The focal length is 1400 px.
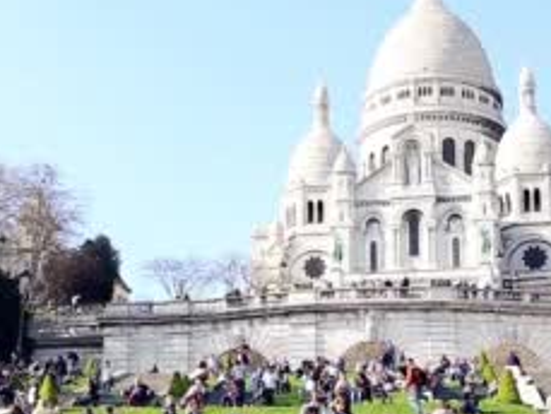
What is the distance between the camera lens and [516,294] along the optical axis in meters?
54.7

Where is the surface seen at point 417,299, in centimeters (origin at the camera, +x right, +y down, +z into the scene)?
(539, 353, 5341)

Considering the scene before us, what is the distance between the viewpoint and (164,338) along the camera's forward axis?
184ft

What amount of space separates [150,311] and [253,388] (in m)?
22.9

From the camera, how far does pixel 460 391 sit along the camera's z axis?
34.1 m

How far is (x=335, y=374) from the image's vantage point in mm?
37653

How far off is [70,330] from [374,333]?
1432cm

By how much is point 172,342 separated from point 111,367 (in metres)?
2.61

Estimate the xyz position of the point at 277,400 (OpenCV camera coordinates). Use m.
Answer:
(0.06, 4.78, 34.41)

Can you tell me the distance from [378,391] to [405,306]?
746 inches

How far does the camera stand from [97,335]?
58.6 meters

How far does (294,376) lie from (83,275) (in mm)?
35617

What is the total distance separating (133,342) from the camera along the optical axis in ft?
186

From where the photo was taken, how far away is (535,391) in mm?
31425

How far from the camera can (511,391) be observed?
1262 inches

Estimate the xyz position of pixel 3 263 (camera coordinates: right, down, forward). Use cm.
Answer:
(-1513, 314, 7721)

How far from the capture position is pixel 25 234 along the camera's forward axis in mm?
70793
